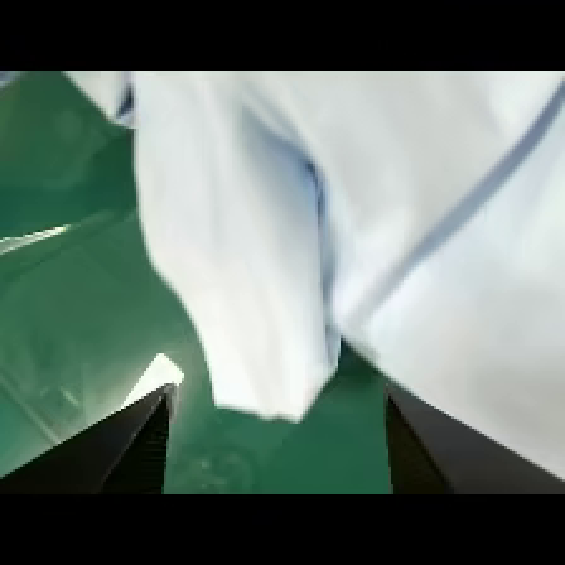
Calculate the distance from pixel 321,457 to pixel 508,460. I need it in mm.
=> 214
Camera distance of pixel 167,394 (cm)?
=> 16.2
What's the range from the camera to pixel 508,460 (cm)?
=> 11.2
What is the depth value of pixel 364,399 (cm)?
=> 29.6
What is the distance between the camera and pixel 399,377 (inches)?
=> 11.0
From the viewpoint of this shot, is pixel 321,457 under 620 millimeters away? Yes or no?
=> yes
